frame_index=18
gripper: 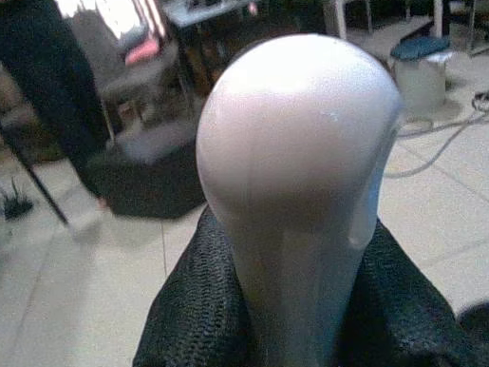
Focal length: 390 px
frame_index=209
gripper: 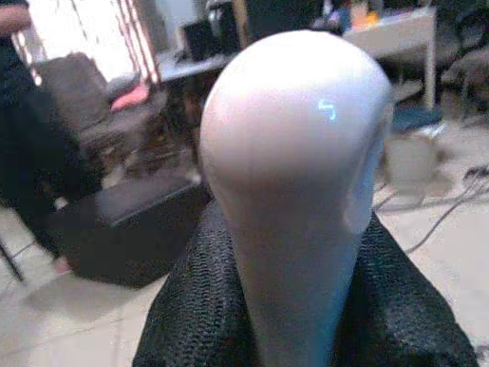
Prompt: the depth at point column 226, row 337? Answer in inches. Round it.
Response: 2 in.

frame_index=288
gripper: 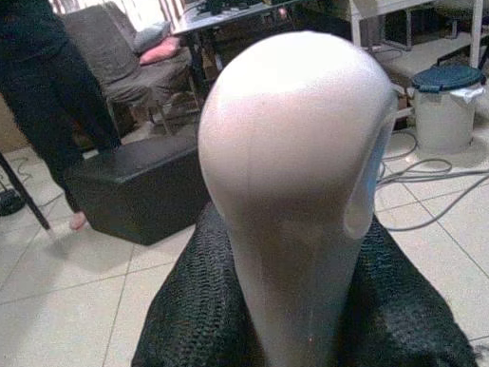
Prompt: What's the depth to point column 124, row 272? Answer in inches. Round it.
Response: 49 in.

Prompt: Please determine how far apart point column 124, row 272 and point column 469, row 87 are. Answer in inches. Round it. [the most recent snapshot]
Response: 50 in.

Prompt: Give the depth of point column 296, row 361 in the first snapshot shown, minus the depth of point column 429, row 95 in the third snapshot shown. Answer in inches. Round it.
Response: -48 in.

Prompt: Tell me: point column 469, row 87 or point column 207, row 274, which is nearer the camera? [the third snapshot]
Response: Point column 207, row 274.

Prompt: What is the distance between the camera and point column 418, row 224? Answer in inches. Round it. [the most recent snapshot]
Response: 44 in.

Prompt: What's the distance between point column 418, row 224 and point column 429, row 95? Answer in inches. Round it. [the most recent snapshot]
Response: 18 in.

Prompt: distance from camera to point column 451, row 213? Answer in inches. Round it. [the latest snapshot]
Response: 44 in.

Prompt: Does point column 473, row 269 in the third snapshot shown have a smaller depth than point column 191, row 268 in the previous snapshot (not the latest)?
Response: Nope.

